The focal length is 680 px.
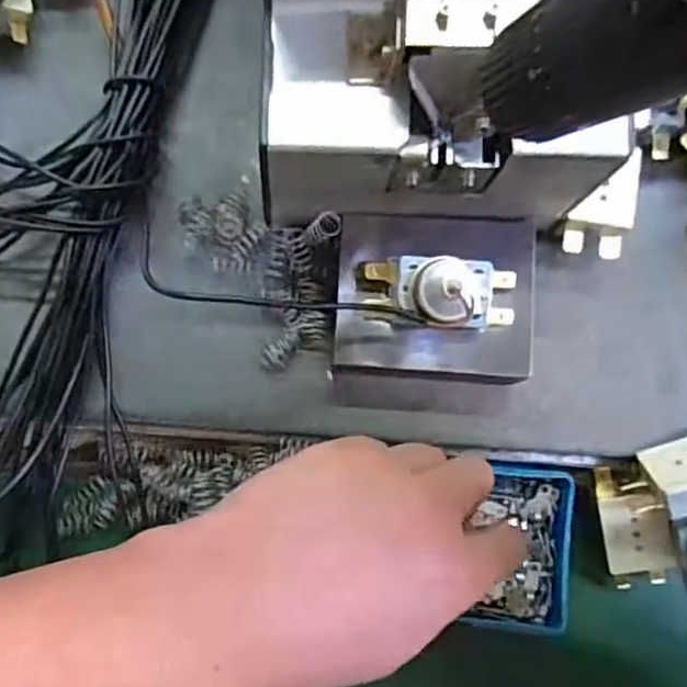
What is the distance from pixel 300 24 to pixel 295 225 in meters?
0.082

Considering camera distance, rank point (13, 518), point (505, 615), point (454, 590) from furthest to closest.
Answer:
1. point (505, 615)
2. point (13, 518)
3. point (454, 590)

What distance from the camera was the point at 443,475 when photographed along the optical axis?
25.4 cm

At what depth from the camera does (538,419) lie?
318 mm

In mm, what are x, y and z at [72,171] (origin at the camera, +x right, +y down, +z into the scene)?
(-119, -75, 290)

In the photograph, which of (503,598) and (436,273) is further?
(503,598)

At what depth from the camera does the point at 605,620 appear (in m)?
0.333

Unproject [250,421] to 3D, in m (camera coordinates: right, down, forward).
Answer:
(-0.044, 0.036, 0.306)

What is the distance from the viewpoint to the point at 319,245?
0.307 metres

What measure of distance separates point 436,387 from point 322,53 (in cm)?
14.6

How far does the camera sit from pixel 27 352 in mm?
281

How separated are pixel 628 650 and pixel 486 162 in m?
0.234

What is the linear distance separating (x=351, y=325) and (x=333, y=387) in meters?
0.035

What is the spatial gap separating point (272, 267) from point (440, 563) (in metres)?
0.150

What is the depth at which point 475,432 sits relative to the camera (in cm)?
31.6

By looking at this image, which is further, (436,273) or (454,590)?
(436,273)

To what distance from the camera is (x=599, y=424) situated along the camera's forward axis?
12.50 inches

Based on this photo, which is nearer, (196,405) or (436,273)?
(436,273)

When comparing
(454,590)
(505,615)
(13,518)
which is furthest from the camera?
(505,615)

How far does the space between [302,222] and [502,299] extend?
0.091 metres

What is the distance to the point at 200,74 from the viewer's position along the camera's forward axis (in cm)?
34.1

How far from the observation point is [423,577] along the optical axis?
0.225m

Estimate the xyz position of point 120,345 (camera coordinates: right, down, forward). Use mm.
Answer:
(-103, 1, 300)
